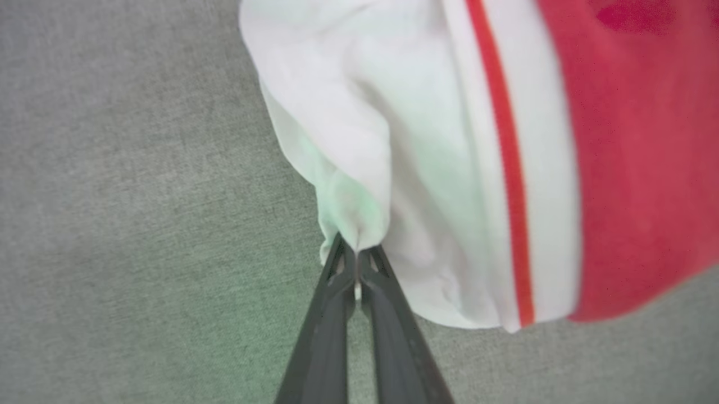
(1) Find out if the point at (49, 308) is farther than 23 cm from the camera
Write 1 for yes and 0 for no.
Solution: 0
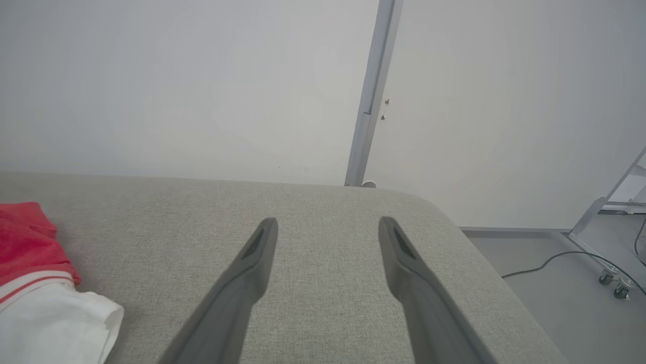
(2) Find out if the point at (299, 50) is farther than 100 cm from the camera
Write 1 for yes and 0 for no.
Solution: 0
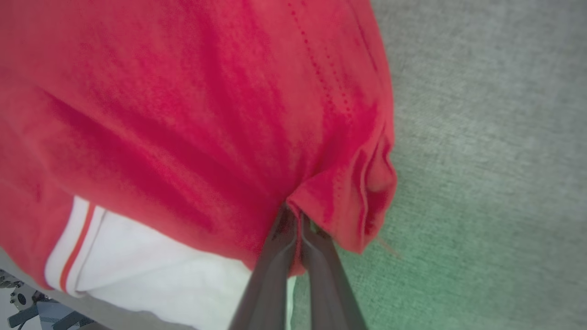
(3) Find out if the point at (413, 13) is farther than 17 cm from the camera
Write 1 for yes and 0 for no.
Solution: 0
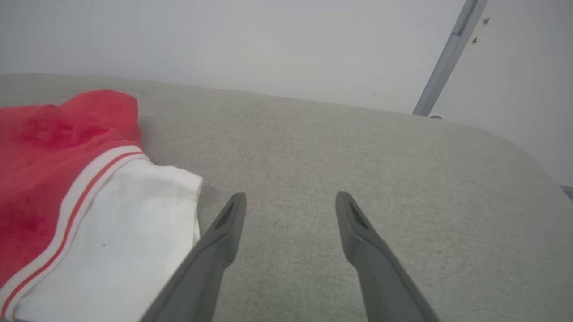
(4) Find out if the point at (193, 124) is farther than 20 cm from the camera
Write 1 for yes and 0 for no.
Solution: 1
